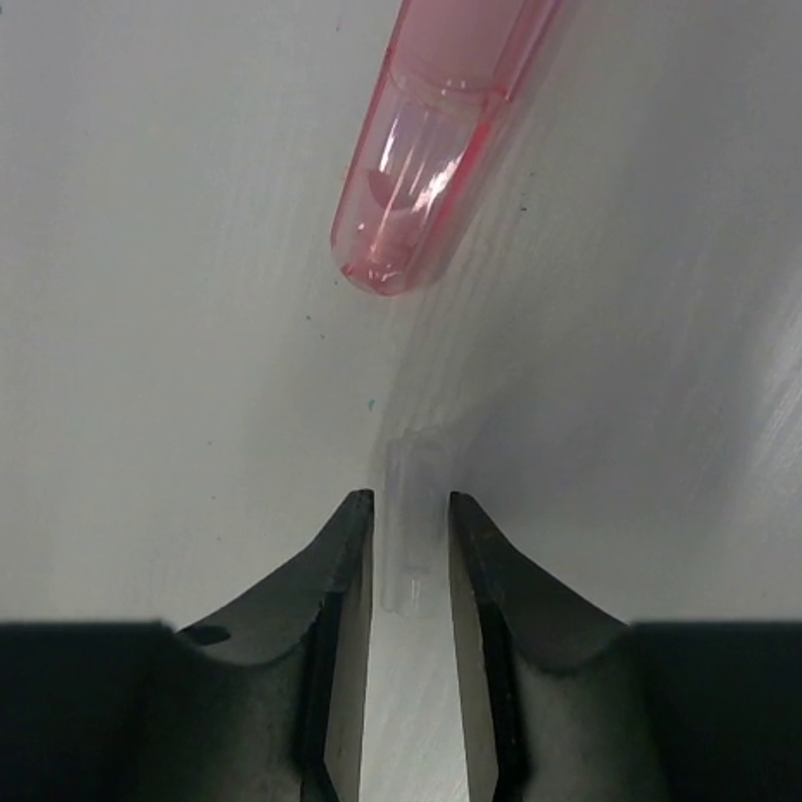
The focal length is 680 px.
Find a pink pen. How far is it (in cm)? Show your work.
Position in the image: (459, 56)
Opposite edges: (373, 100), (478, 153)
Span in pixels = √((478 − 373)² + (153 − 100)²) = 118 px
Physical span ≈ 2.2 cm
Depth = focal length × physical span / span in pixels = 680 × 2.2 / 118 = 12.7 cm
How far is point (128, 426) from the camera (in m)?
0.179
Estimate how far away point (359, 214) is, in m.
0.133
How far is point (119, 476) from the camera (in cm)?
18.5
